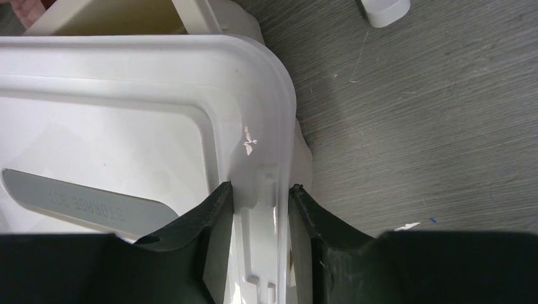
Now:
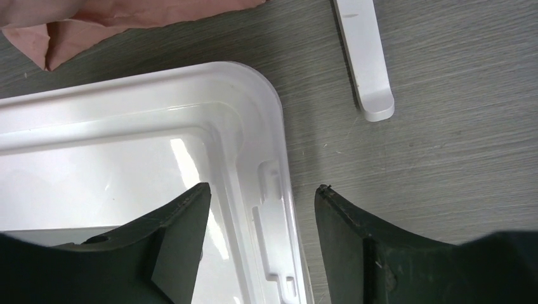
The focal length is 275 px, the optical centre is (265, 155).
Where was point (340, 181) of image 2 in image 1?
[361, 118]
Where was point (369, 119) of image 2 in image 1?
[377, 24]
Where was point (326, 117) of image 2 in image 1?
[330, 40]
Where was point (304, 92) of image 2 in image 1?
[299, 15]
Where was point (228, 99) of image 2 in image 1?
moved
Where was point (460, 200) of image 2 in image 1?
[537, 118]
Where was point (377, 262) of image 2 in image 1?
on the gripper
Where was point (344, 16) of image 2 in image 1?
out of view
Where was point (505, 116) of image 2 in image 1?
out of view
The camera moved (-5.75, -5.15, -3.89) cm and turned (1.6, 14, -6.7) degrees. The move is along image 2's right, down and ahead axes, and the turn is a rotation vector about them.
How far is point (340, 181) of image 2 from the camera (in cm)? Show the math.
In image 1: (361, 118)
Lens distortion: small
Without the rotation = (361, 118) rotated by (-1.6, -14, 6.7) degrees = (293, 135)
Disparity in x = 293 - 340 = -47 px
Pixels from centre = 293 - 265 = 28 px
Depth = (focal length × move right - pixels from centre × move ahead) / disparity = (275 × (-5.75) - 28 × (-3.89)) / (-47) = (-1581.25 - (-108.92)) / (-47) = -1472.33 / (-47) = 31.3 cm
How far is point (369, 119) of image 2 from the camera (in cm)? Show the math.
In image 1: (377, 24)
Lens distortion: small
Without the rotation = (377, 24) rotated by (-1.6, -14, 6.7) degrees = (316, 51)
Disparity in y = 51 - 119 = -68 px
Pixels from centre = 51 - 155 = -104 px
Depth = (focal length × move down - pixels from centre × move ahead) / disparity = (275 × (-5.15) - (-104) × (-3.89)) / (-68) = (-1416.25 - 404.56) / (-68) = -1820.81 / (-68) = 26.8 cm
